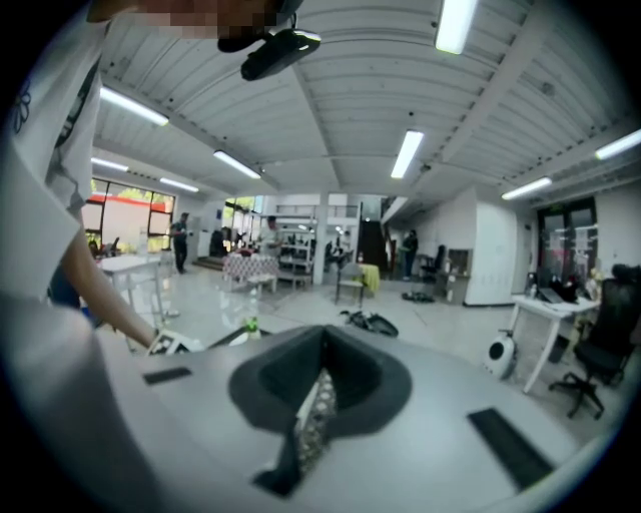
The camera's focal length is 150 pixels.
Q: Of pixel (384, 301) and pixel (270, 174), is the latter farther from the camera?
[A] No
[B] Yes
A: [B]
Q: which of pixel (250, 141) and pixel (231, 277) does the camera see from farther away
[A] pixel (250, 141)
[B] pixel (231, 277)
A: [B]
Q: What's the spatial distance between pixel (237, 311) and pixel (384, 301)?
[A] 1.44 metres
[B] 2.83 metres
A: [B]
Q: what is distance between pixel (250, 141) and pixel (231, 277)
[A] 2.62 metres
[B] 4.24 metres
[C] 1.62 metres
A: [A]
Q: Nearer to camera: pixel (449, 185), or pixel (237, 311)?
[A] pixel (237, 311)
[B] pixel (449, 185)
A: [A]
